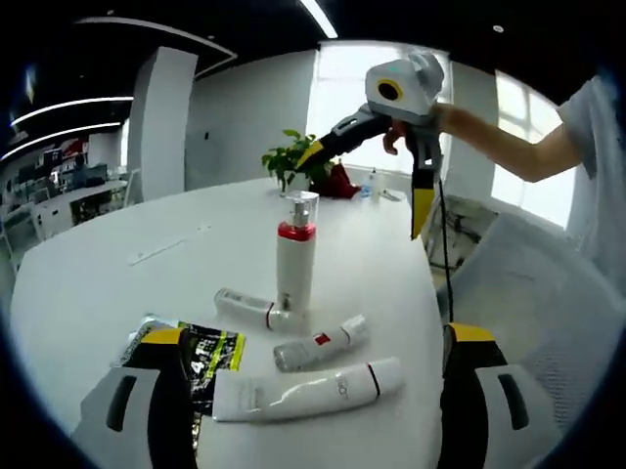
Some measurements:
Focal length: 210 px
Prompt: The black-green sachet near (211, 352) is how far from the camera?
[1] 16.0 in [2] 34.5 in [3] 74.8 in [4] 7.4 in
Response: 4

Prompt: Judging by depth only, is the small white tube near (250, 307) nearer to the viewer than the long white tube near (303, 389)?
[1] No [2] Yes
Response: 1

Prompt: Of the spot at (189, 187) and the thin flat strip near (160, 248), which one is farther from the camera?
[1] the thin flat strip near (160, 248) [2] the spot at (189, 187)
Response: 2

